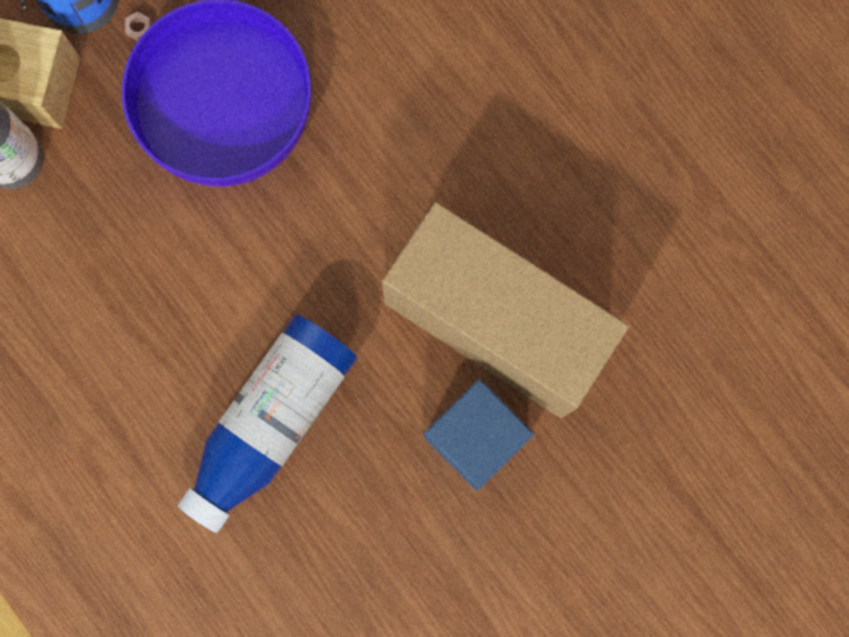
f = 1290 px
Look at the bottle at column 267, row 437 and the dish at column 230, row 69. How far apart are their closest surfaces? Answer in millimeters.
~94 mm.
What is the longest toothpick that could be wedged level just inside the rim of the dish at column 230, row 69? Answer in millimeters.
~118 mm.
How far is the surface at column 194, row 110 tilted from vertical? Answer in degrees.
~90 deg.
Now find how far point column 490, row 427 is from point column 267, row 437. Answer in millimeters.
~136 mm.
